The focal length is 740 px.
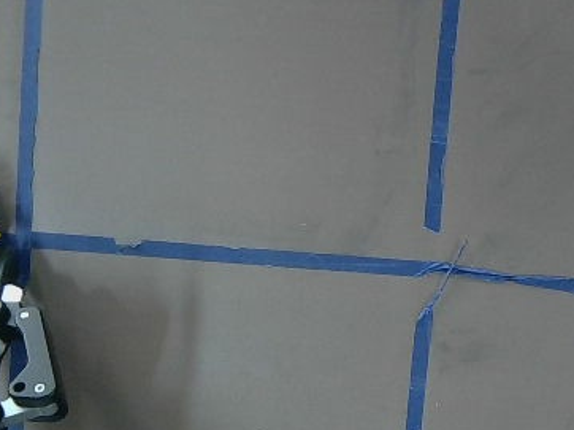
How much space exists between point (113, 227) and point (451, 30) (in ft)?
0.753

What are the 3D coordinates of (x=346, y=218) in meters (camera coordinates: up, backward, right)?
(-0.002, -0.438, 0.035)

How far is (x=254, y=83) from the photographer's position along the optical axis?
439 millimetres

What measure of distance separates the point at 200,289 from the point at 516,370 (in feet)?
0.646

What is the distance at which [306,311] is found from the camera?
0.441 m

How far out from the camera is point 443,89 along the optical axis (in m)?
0.431

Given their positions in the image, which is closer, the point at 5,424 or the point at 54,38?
the point at 5,424

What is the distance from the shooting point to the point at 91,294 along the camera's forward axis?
1.480 ft

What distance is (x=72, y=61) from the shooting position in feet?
1.468

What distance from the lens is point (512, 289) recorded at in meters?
0.431

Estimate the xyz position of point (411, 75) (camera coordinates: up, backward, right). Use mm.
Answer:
(82, -432, 73)

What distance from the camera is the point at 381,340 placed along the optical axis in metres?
0.438

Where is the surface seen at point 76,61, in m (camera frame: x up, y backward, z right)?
(0.089, -0.447, -0.121)

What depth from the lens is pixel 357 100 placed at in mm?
435

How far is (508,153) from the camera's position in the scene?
429 mm

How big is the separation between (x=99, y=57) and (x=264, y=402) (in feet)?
0.737

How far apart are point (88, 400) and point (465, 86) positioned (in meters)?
0.294

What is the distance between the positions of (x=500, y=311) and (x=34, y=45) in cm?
31.5

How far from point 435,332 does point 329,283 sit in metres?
0.071

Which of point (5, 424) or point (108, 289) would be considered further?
point (108, 289)
